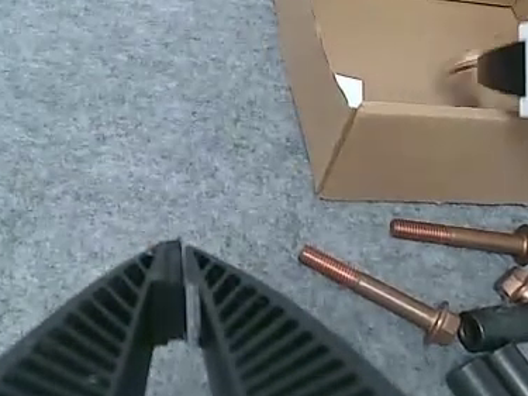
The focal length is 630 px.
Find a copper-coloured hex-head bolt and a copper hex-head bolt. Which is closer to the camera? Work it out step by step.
Copper-coloured hex-head bolt: at (438, 320), depth ≈ 27.5 cm
Copper hex-head bolt: at (525, 243), depth ≈ 31.4 cm
Compare the depths: 27.5 < 31.4
Answer: copper-coloured hex-head bolt
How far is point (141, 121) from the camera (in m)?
0.34
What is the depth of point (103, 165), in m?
0.32
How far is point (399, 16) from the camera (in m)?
0.44
